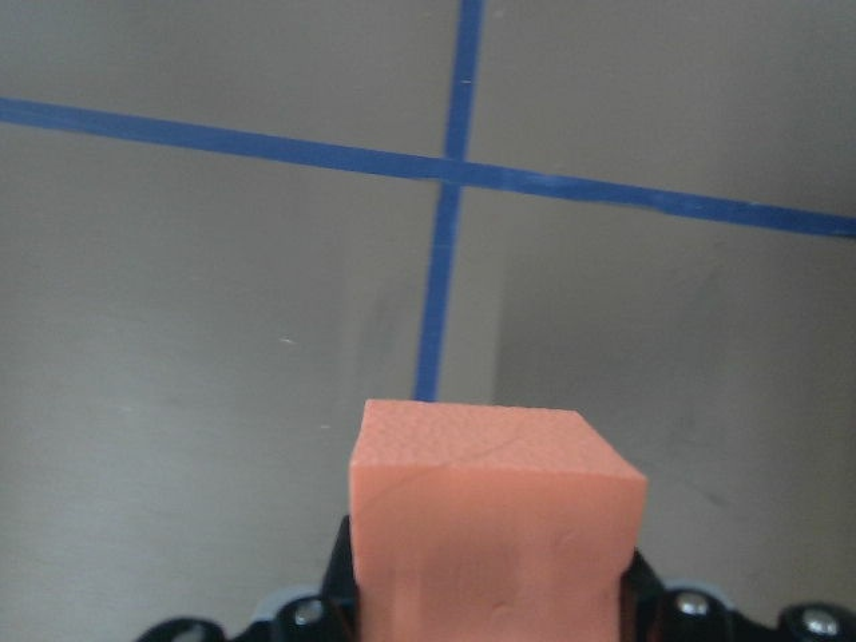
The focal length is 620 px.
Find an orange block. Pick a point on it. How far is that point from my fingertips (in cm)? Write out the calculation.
Where the fingertips would meet: at (476, 546), depth ≈ 16.0 cm
Orange block: at (498, 515), depth ≈ 12.1 cm
Ahead = object depth − fingertip depth = 12.1 − 16.0 = -3.9 cm
Right of the fingertips ≈ 0.1 cm
Down from the fingertips ≈ -2.0 cm
Total distance = √(ahead² + right² + down²) = √((-3.9)² + 0.1² + (-2.0)²) = 4.4 cm
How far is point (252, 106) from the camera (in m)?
0.254
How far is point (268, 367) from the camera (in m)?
0.259
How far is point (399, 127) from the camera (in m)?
0.257
